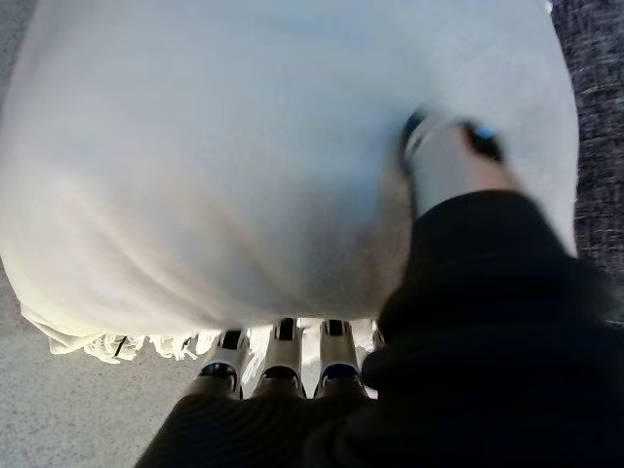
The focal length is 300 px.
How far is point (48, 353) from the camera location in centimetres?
24.7

